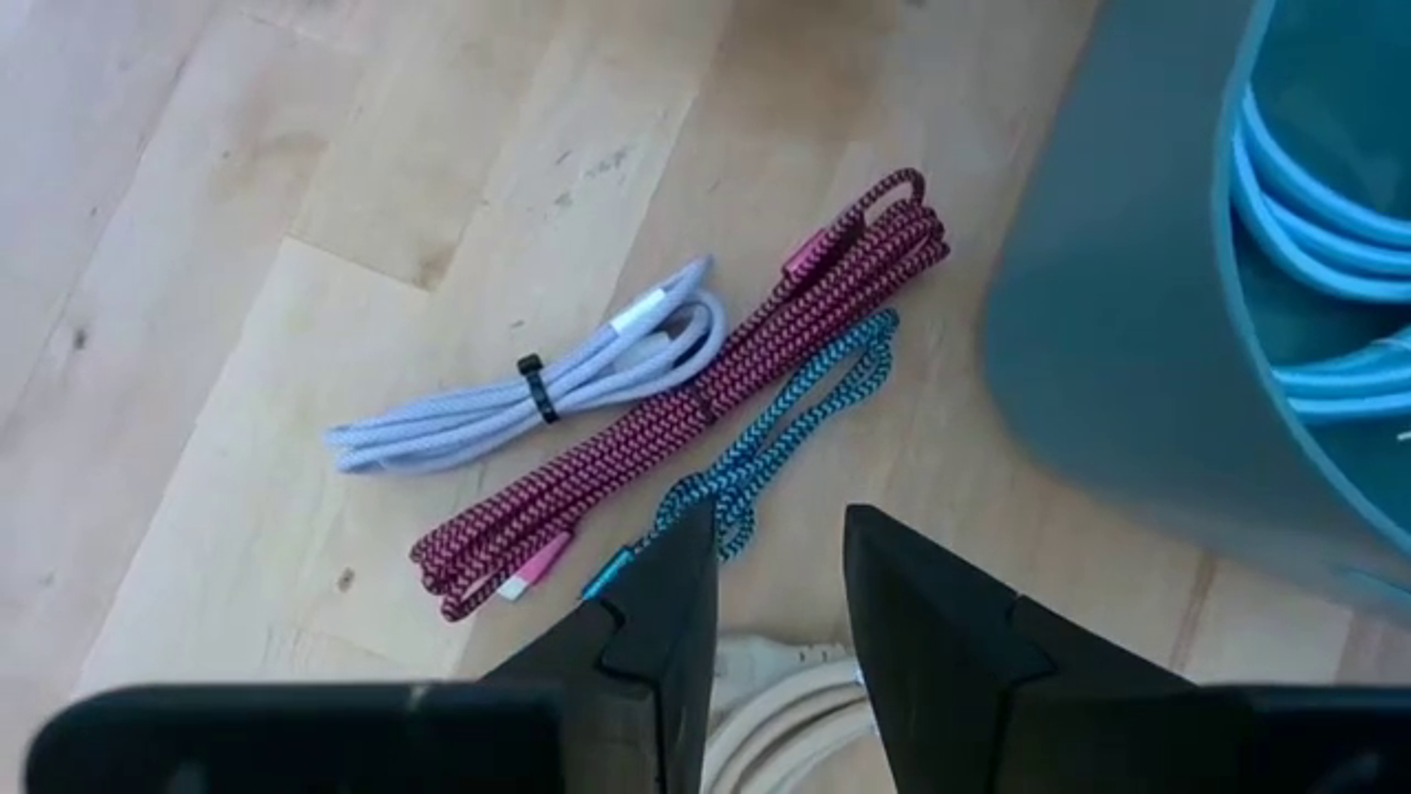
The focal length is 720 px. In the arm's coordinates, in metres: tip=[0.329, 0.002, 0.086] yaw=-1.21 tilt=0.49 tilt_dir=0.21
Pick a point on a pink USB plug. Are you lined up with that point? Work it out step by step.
Pink USB plug: pixel (536, 570)
Where the gripper would land: (722, 515)
Gap right in the picture ≈ -0.052 m
Gap up in the picture ≈ -0.015 m
Picture right, in the arm's axes = (cos(yaw), sin(yaw)) = (cos(-1.21), sin(-1.21)) = (0.353, -0.936)
Picture up, in the arm's axes = (-sin(yaw), cos(yaw)) = (0.936, 0.353)
Move = gap right * picture right + gap up * picture up = -0.052 * (0.353, -0.936) + (-0.015) * (0.936, 0.353) = (-0.032, 0.043) m
Target = tip + move = (0.329, 0.002) + (-0.032, 0.043) = (0.297, 0.045) m
Distance to move = sqrt((-0.032)^2 + 0.043^2) = 0.054 m
Lined up (within 0.02 m)? 0.054 >= 0.02, so no
